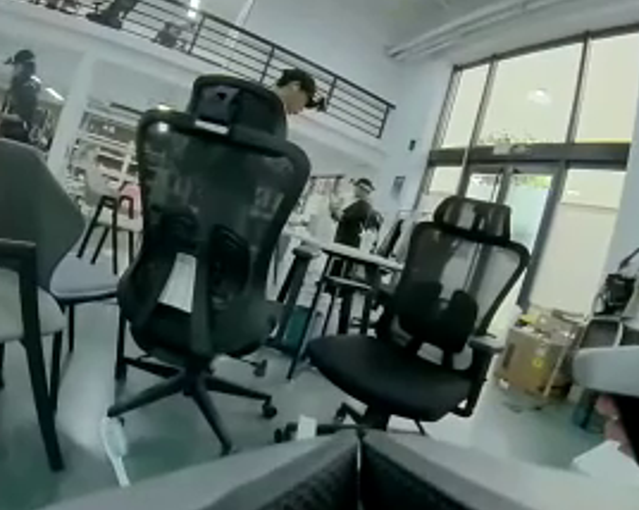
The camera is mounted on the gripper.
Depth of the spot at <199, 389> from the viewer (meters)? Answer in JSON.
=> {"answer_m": 1.21}
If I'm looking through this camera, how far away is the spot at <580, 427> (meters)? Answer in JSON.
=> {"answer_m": 2.04}
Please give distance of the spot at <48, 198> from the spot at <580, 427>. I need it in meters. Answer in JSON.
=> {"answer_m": 3.15}
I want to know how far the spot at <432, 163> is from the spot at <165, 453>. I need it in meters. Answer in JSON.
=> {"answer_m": 5.53}
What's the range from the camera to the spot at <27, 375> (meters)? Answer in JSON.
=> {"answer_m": 1.12}
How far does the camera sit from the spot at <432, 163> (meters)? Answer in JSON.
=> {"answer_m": 5.57}
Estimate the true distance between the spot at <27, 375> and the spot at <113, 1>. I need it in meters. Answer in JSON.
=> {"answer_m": 5.74}
